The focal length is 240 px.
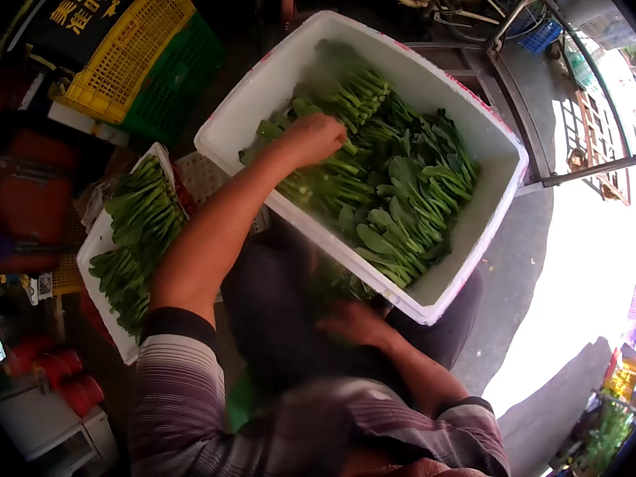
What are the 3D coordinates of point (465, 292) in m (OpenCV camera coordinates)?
(0.303, 0.115, 0.429)

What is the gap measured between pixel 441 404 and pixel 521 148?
0.531 meters

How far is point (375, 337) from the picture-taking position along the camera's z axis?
407mm

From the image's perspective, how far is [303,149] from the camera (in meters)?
0.340

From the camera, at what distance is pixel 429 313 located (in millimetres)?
374

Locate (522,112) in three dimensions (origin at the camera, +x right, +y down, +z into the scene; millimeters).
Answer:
(749, -450, 557)

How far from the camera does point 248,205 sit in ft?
0.998

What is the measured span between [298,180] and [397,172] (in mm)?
217

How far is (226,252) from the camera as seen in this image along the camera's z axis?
0.956 ft

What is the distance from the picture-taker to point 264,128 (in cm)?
53.5

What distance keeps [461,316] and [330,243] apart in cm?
32.3

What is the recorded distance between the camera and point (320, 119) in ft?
1.132

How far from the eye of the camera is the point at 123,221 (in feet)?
1.479

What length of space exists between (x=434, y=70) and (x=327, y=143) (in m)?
0.288

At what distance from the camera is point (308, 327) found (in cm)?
42.9

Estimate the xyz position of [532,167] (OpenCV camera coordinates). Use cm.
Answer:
(78.1, -24.9, 59.7)
